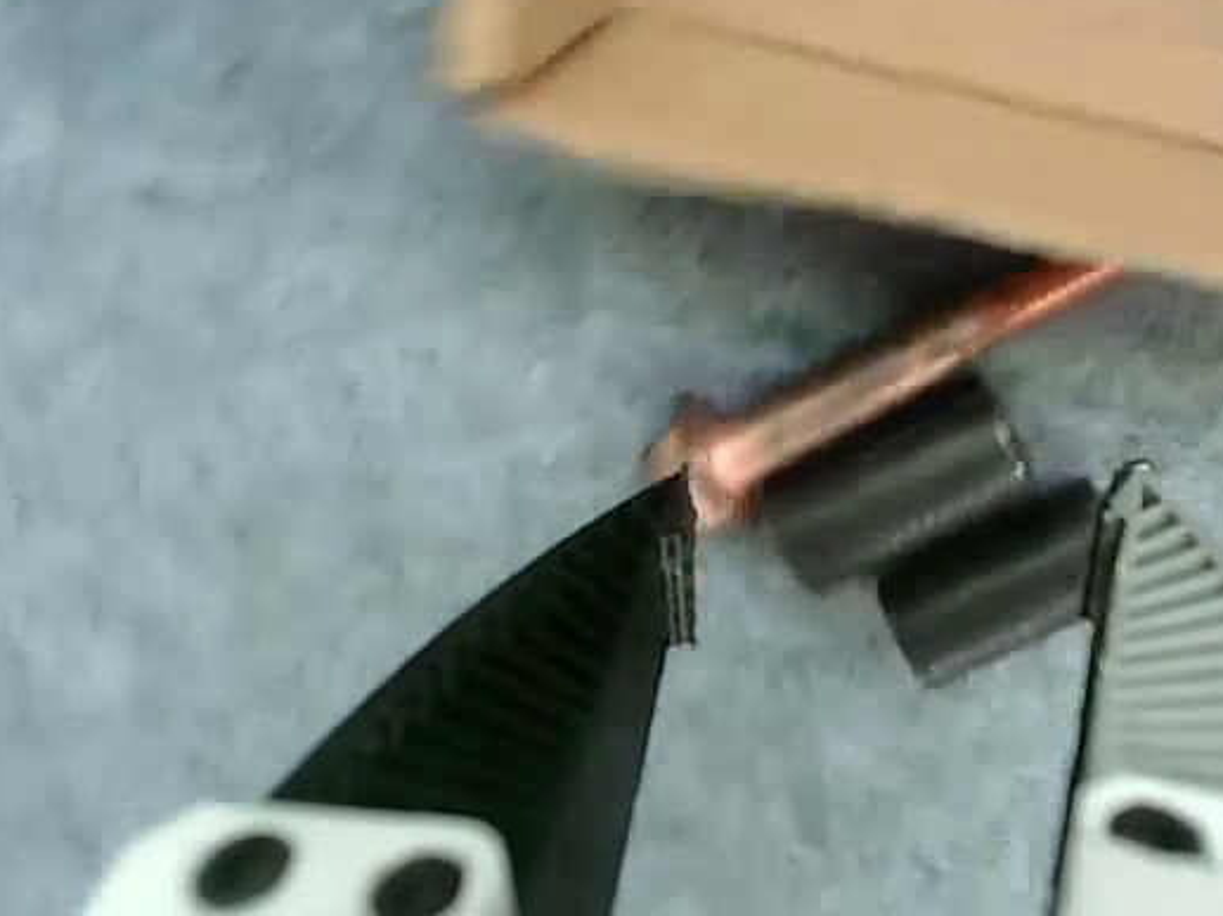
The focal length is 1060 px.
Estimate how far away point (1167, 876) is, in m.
0.070
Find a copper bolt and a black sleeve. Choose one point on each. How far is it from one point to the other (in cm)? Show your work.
Copper bolt: at (876, 375), depth ≈ 14.2 cm
Black sleeve: at (900, 476), depth ≈ 14.1 cm
Difference across the image ≈ 1.4 cm
Depth difference = 14.2 − 14.1 = 0.1 cm
Straight-line distance = √(difference across the image² + depth difference²) = √(1.4² + 0.1²) = 1.4 cm
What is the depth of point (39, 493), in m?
0.162
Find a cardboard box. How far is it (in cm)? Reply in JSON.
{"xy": [982, 43], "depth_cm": 12.9}
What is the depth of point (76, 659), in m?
0.174
